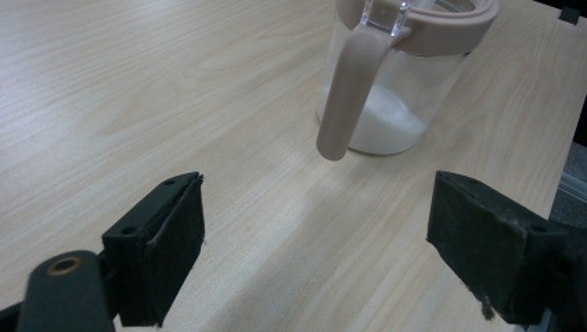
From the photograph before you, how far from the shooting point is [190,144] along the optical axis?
192 millimetres

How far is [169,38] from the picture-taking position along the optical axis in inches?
10.41

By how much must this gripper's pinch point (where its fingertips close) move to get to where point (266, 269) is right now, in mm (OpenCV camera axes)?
(-23, 43, 35)

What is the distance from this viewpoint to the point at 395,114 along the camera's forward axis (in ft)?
0.57

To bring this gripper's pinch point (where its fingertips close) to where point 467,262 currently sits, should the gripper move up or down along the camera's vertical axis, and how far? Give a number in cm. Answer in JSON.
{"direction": "down", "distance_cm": 1.8}

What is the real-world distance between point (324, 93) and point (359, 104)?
6.4cm

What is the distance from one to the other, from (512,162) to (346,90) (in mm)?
157

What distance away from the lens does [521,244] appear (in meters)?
0.06

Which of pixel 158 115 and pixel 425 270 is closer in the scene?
pixel 425 270

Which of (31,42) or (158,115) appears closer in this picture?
(158,115)

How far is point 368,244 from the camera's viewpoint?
0.530 ft

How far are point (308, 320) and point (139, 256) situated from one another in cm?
9.8

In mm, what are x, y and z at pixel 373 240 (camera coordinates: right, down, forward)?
(43, 40, 163)

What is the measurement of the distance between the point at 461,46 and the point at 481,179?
0.326 feet

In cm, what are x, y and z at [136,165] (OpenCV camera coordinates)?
(-9.4, -0.1, 17.8)

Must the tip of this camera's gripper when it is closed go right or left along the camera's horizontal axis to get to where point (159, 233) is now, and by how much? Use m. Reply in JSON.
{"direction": "left", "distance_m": 0.040}

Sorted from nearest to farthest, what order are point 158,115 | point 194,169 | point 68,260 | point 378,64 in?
1. point 68,260
2. point 378,64
3. point 194,169
4. point 158,115

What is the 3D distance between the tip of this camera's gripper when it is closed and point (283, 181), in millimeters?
70

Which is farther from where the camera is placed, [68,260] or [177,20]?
[177,20]

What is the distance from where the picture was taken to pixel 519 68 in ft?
0.96

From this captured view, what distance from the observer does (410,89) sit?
6.37 inches

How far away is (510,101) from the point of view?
0.26 m

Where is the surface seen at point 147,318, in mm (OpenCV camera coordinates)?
(-32, 34, 66)

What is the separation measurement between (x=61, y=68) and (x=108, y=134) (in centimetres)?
8.6

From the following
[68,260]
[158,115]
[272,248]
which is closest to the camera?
[68,260]

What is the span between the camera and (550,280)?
0.207ft

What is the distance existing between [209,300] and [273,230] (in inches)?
1.80
